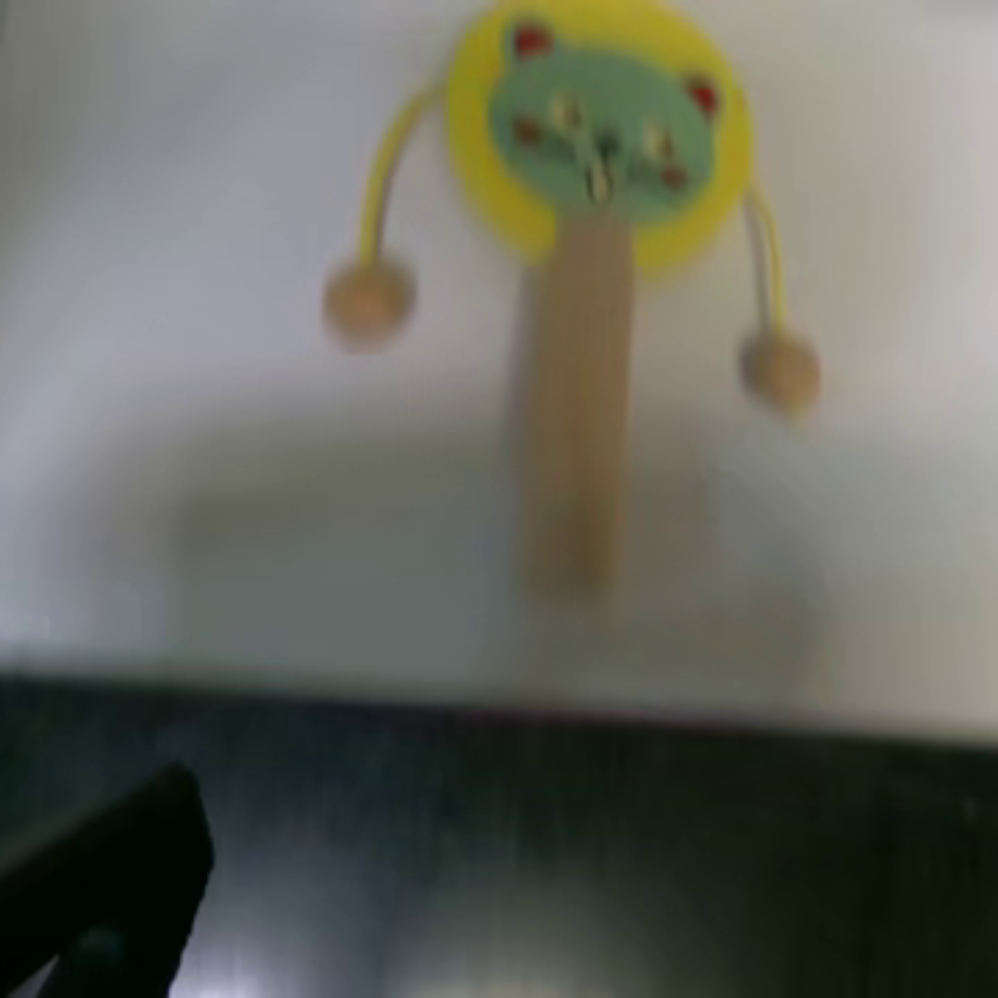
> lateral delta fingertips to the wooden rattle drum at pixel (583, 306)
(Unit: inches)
left: 0.4in
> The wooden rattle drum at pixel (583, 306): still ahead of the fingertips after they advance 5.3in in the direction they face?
no
